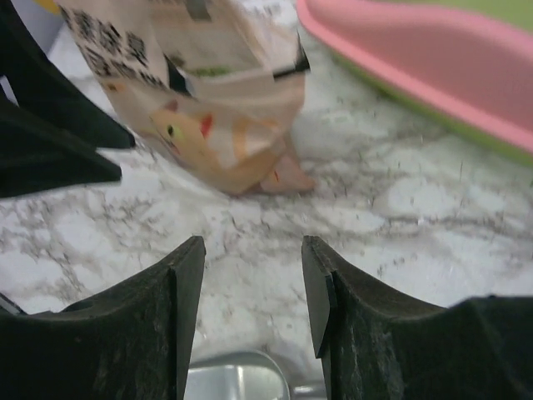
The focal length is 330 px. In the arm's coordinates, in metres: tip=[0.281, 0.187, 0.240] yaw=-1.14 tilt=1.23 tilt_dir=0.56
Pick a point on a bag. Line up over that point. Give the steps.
Bag: at (208, 92)
Where the gripper would land: (334, 280)
Error right in the picture ≈ -0.053 m
Error up in the picture ≈ 0.124 m
Picture right, in the arm's axes = (cos(yaw), sin(yaw)) = (cos(-1.14), sin(-1.14)) = (0.418, -0.909)
Picture up, in the arm's axes = (-sin(yaw), cos(yaw)) = (0.909, 0.418)
Move = error right × picture right + error up × picture up = -0.053 × (0.418, -0.909) + 0.124 × (0.909, 0.418) = (0.091, 0.100) m
Target = tip + move = (0.281, 0.187) + (0.091, 0.100) = (0.372, 0.287) m
Length of the move = √(0.091² + 0.100²) = 0.135 m
Lined up before moving (within 0.02 m)? 0.135 ≥ 0.02, so no
